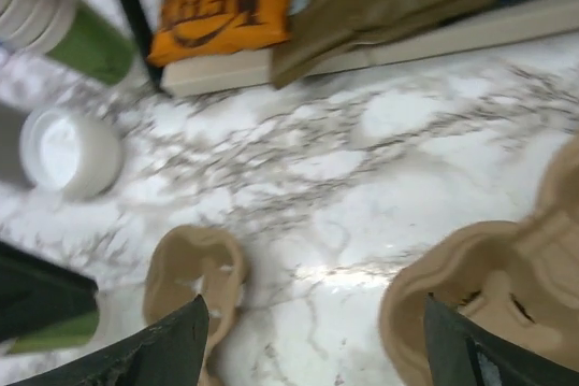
In this image, is the white lid at x=72, y=157 narrower than 30 centimeters?
A: Yes B: No
A
How far is the white lid at x=72, y=157 from me, looking through this camera?
A: 46.4 centimeters B: 24.7 centimeters
A
